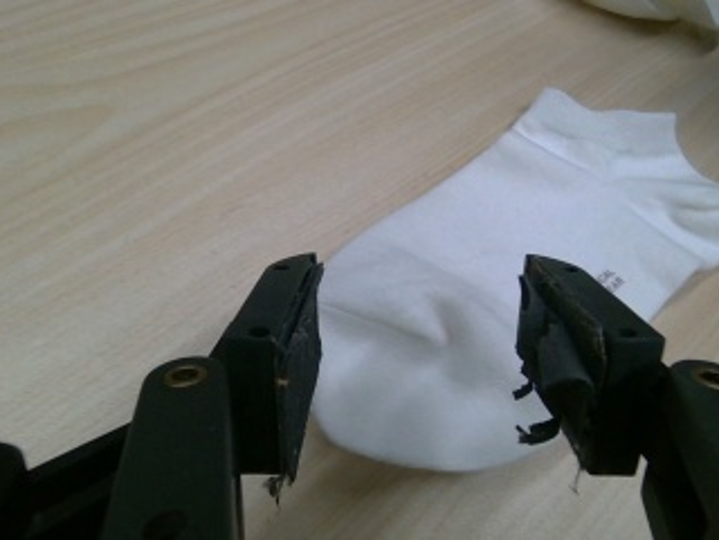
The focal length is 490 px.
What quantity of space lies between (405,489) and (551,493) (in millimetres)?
39

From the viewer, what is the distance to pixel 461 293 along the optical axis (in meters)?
0.146

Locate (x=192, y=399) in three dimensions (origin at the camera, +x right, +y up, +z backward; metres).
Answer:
(-0.022, -0.017, -0.065)

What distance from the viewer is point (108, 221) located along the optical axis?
14.8cm

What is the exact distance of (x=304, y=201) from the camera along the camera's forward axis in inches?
6.35

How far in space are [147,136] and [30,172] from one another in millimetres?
36

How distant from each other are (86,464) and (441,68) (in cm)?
19.4

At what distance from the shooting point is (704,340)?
0.507 feet

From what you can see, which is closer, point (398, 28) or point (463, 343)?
point (463, 343)

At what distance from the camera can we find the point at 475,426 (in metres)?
0.127

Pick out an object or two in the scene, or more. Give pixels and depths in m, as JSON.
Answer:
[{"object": "flat sock", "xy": [477, 266], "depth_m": 0.157}]

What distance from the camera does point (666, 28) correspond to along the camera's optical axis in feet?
0.824

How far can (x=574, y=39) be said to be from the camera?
233 millimetres

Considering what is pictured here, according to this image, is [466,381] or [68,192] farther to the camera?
[68,192]

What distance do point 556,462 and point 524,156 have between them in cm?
10.6

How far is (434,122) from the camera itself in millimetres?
189

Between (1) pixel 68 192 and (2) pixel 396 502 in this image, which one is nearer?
(2) pixel 396 502

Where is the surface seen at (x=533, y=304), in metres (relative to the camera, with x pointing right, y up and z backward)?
(0.035, -0.007, -0.096)
